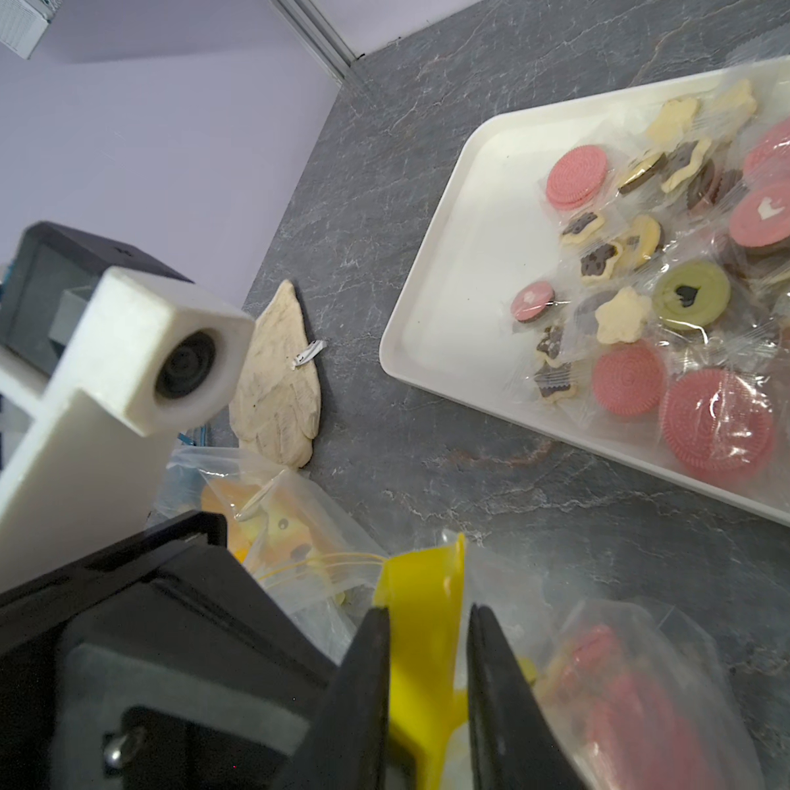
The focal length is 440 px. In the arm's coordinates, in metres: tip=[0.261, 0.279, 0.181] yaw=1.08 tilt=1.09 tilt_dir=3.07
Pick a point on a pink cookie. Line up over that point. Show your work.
Pink cookie: at (778, 207)
Where the gripper would land: (426, 636)
Error right in the image ≈ 0.103 m
Error up in the image ≈ 0.154 m
Image right, in the arm's axes = (cos(yaw), sin(yaw)) = (cos(1.08), sin(1.08)) = (0.471, 0.882)
Image up, in the arm's axes = (-sin(yaw), cos(yaw)) = (-0.882, 0.471)
Move = error right × image right + error up × image up = 0.103 × (0.471, 0.882) + 0.154 × (-0.882, 0.471) = (-0.087, 0.163) m
New position = tip + move = (0.261, 0.279) + (-0.087, 0.163) = (0.174, 0.442) m
Distance to move = √((-0.087)² + 0.163²) = 0.185 m
Already lined up (within 0.02 m)? 0.185 ≥ 0.02, so no
